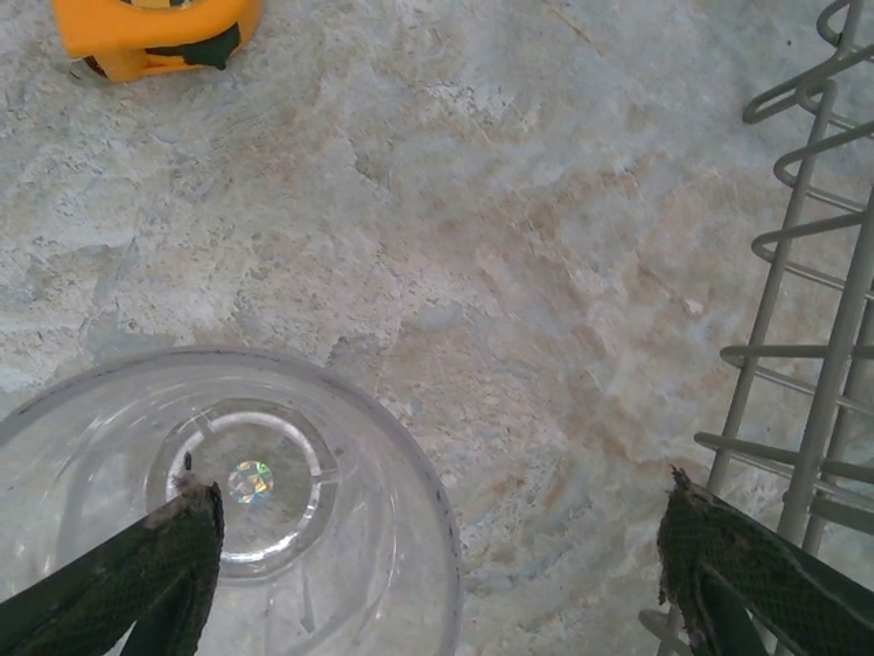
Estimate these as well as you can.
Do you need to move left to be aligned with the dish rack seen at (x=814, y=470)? nope
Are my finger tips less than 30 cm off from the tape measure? yep
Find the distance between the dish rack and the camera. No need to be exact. 13 cm
